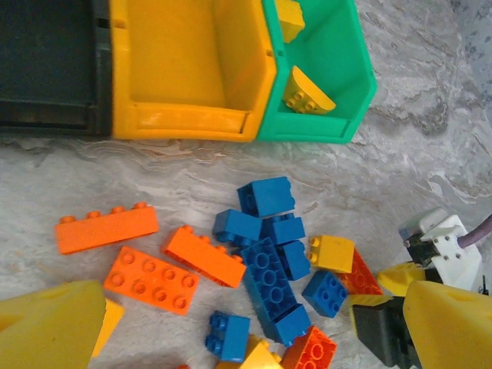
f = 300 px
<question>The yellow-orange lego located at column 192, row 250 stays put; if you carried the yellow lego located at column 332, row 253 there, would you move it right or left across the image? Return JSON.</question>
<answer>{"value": "left"}</answer>
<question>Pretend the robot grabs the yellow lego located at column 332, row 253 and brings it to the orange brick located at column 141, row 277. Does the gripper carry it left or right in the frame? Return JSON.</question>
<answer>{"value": "left"}</answer>
